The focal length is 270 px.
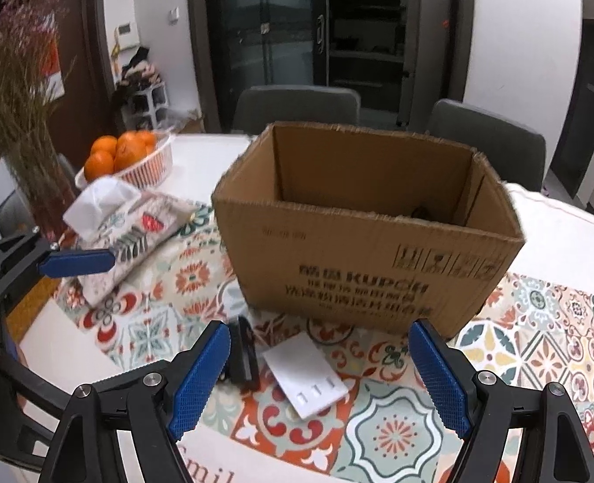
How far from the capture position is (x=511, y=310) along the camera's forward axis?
0.828ft

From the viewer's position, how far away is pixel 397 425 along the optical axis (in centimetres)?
18.7

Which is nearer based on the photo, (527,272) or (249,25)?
(527,272)

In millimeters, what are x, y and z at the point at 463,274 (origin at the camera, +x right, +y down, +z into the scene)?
(123, 24, 172)

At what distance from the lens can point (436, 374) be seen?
7.8cm

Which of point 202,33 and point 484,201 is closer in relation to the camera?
point 484,201

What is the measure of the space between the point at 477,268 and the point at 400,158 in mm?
154

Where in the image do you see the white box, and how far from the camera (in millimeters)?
(310, 377), 217 millimeters

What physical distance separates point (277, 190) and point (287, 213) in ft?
0.522

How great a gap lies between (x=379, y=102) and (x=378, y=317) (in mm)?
3236

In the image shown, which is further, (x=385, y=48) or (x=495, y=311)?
(x=385, y=48)

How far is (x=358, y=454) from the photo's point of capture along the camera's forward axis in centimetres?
17.3

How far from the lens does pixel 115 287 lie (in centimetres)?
32.7

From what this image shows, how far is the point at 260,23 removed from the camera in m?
1.191

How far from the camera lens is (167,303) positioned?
303 millimetres

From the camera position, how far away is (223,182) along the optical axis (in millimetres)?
202

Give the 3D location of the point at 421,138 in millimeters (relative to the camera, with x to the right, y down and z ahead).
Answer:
(128, -109, 249)

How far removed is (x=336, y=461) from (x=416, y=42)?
1.678 metres
